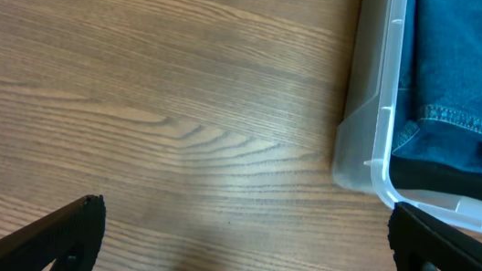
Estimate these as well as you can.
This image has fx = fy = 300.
From the end effector fingertips to the container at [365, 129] it is 0.200 metres.
From the end effector fingertips to the denim it is 0.228 metres.
